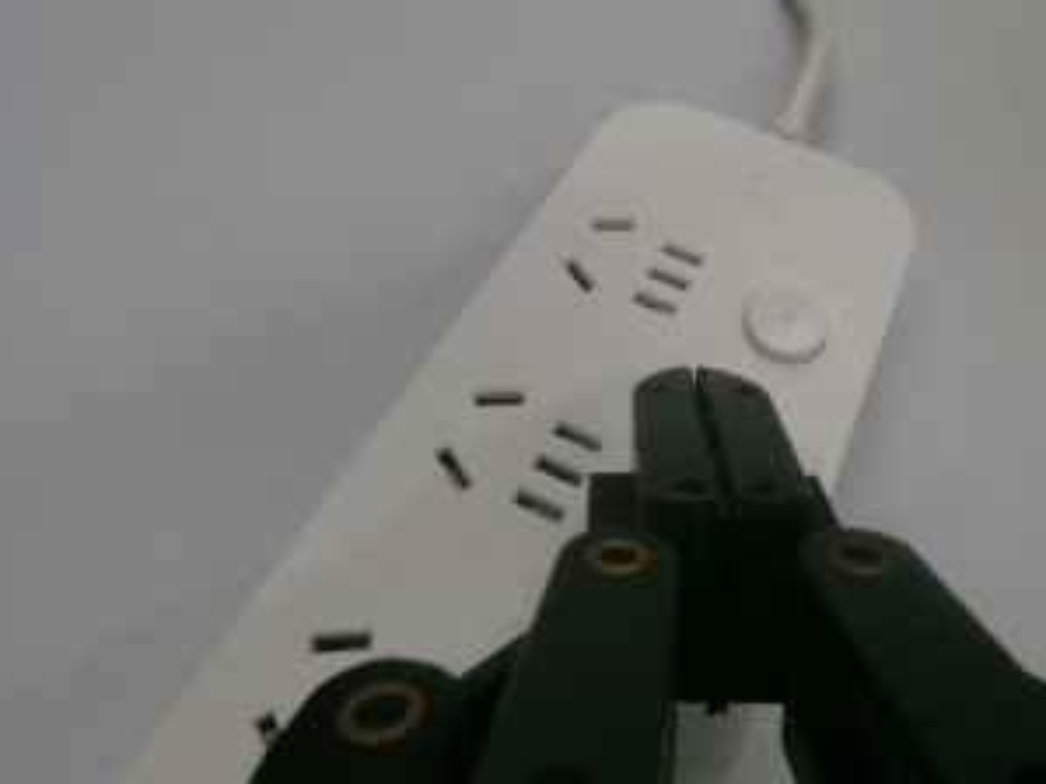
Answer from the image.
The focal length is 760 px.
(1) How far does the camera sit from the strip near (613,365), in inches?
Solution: 4.9
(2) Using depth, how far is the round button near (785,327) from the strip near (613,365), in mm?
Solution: 30
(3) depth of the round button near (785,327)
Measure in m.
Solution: 0.129
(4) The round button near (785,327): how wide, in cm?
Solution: 1.4
